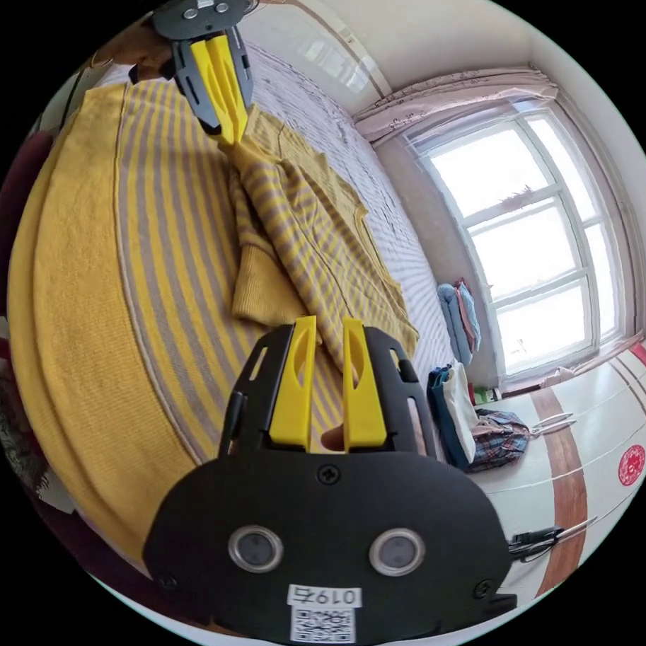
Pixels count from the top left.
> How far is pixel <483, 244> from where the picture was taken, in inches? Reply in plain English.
Pixel <483, 244> sits 64.4 in from the camera.
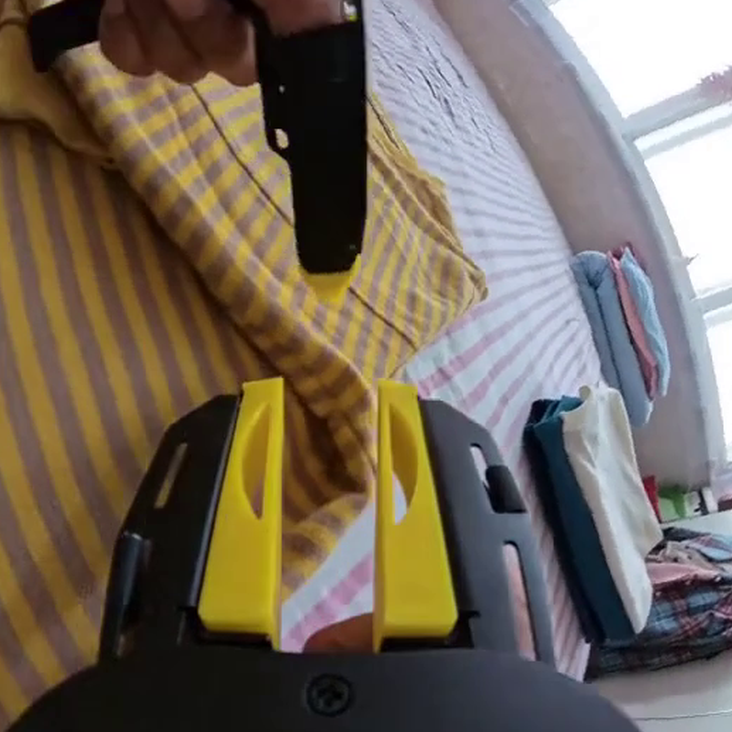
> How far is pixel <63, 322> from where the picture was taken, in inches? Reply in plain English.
Pixel <63, 322> sits 5.9 in from the camera.
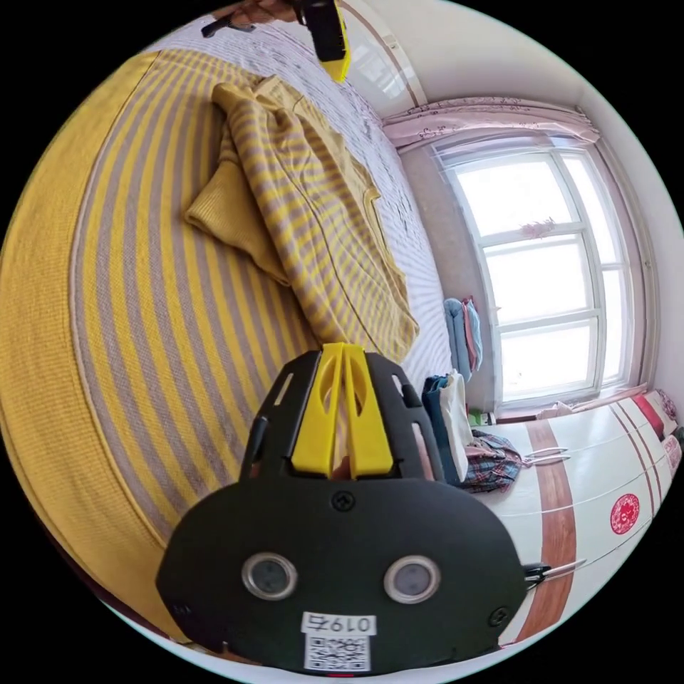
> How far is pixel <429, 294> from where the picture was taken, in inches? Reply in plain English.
Pixel <429, 294> sits 40.2 in from the camera.
